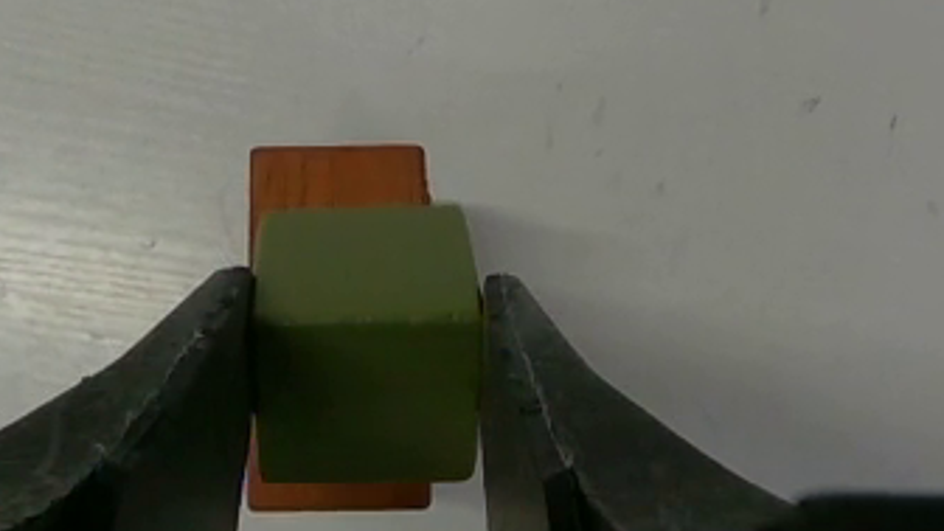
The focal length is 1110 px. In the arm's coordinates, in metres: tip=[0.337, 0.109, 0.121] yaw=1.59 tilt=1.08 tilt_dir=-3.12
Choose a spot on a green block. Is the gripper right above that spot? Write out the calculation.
Green block: at (369, 330)
Where the gripper would land: (366, 302)
Gap right in the image ≈ 0.001 m
Gap up in the image ≈ -0.004 m
Image right, in the arm's axes = (cos(yaw), sin(yaw)) = (cos(1.59), sin(1.59)) = (-0.019, 1.000)
Image up, in the arm's axes = (-sin(yaw), cos(yaw)) = (-1.000, -0.019)
Move = gap right × image right + gap up × image up = 0.001 × (-0.019, 1.000) + (-0.004) × (-1.000, -0.019) = (0.004, 0.001) m
New position = tip + move = (0.337, 0.109) + (0.004, 0.001) = (0.341, 0.110) m
Length of the move = √(0.004² + 0.001²) = 0.004 m
Lined up (within 0.02 m)? 0.004 < 0.02, so yes
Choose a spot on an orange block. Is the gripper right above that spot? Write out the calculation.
Orange block: at (287, 175)
Where the gripper would land: (366, 302)
Gap right in the image ≈ -0.016 m
Gap up in the image ≈ 0.024 m
Image right, in the arm's axes = (cos(yaw), sin(yaw)) = (cos(1.59), sin(1.59)) = (-0.019, 1.000)
Image up, in the arm's axes = (-sin(yaw), cos(yaw)) = (-1.000, -0.019)
Move = gap right × image right + gap up × image up = -0.016 × (-0.019, 1.000) + 0.024 × (-1.000, -0.019) = (-0.024, -0.016) m
New position = tip + move = (0.337, 0.109) + (-0.024, -0.016) = (0.313, 0.093) m
Length of the move = √((-0.024)² + (-0.016)²) = 0.029 m
Lined up (within 0.02 m)? 0.029 ≥ 0.02, so no
